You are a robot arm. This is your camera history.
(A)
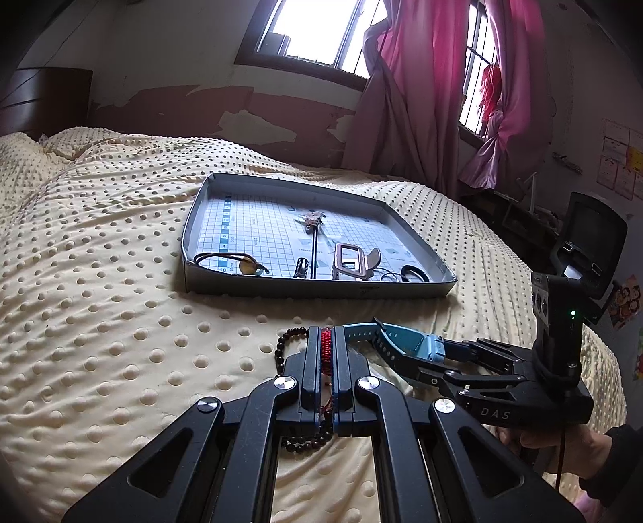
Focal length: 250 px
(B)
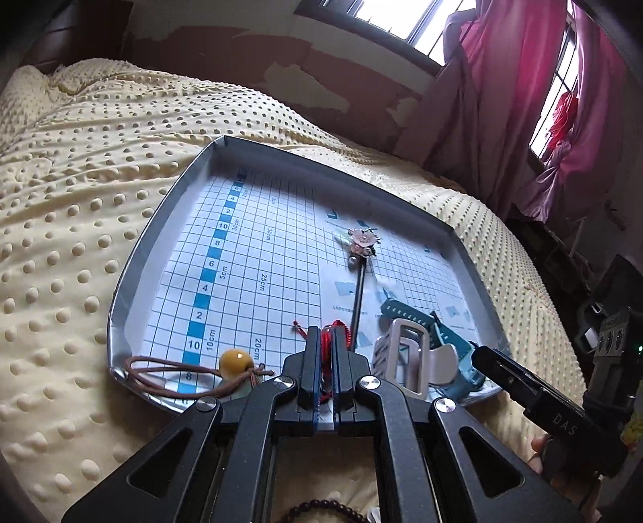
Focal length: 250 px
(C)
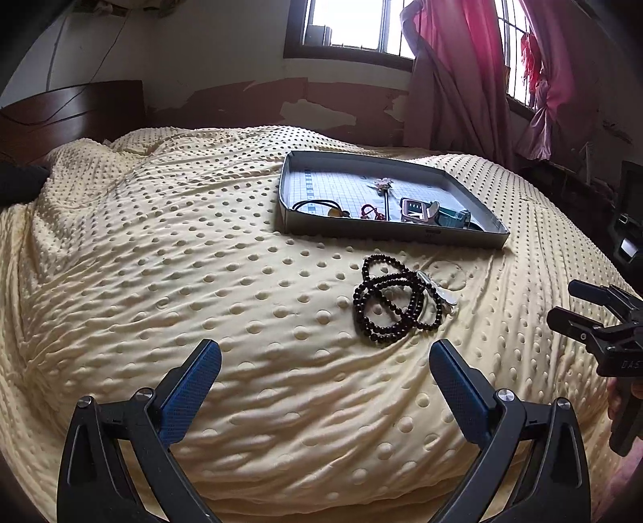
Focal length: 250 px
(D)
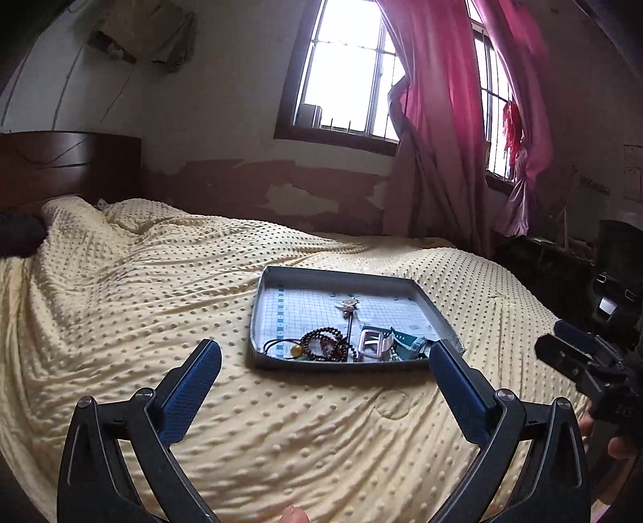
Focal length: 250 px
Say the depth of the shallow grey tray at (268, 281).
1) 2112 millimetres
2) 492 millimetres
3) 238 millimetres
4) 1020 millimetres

2) 492 millimetres

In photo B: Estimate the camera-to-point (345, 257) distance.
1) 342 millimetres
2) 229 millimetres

2) 229 millimetres

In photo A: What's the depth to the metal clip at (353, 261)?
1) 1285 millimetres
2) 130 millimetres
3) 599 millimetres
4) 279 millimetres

4) 279 millimetres

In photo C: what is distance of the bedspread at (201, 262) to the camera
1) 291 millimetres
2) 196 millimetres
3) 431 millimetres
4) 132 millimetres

2) 196 millimetres

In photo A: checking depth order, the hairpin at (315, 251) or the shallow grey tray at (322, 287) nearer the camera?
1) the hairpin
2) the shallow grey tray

2) the shallow grey tray

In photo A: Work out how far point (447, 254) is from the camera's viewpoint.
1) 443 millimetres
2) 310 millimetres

1) 443 millimetres

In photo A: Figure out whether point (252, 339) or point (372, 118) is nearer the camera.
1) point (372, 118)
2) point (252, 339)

2) point (252, 339)

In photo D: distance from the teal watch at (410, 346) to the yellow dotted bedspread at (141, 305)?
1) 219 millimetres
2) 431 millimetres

2) 431 millimetres

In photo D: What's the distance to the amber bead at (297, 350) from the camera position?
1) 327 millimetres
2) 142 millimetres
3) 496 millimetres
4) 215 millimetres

1) 327 millimetres

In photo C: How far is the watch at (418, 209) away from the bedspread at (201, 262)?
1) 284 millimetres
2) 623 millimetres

1) 284 millimetres

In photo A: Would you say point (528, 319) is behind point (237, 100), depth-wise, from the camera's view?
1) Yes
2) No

2) No

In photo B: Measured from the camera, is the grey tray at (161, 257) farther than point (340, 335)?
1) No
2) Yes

2) Yes

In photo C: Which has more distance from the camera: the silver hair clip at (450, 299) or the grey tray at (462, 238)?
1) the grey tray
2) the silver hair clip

1) the grey tray

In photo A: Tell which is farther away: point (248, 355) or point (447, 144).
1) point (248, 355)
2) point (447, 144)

2) point (447, 144)

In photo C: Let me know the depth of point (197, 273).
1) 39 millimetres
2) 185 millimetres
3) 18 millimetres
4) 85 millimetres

2) 185 millimetres

